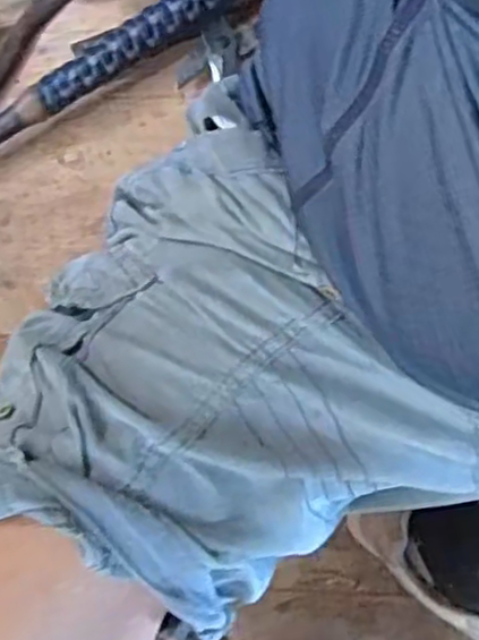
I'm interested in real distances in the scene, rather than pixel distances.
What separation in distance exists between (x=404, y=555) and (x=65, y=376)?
419 mm

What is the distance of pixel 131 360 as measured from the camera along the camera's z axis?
14.10 inches

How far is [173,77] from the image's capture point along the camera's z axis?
518 mm

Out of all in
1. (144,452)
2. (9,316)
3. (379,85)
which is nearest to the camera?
(379,85)

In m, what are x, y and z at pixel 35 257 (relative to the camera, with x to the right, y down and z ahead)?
(-0.131, -0.041, 0.482)

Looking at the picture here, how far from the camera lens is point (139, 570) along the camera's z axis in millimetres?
342

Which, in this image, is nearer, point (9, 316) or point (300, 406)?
point (300, 406)

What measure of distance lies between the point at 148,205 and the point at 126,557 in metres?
0.170

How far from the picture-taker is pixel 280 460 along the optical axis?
0.367 meters

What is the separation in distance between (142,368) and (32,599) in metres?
0.108

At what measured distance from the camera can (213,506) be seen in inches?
14.62

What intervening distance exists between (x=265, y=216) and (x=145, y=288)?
0.068 meters

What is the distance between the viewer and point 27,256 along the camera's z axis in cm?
48.2

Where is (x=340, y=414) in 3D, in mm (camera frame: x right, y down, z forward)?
(48, 44, 380)

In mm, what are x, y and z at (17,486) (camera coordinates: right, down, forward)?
(-94, 69, 327)

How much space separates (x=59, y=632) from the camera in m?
0.345

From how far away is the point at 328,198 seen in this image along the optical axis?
0.316 meters

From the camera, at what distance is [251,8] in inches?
21.37

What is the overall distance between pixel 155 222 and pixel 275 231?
68 mm

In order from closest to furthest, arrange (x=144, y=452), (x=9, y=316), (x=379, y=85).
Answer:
1. (x=379, y=85)
2. (x=144, y=452)
3. (x=9, y=316)

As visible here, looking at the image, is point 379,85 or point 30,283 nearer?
point 379,85

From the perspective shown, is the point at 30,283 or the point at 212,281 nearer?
the point at 212,281

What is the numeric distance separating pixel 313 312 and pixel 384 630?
1.558 feet
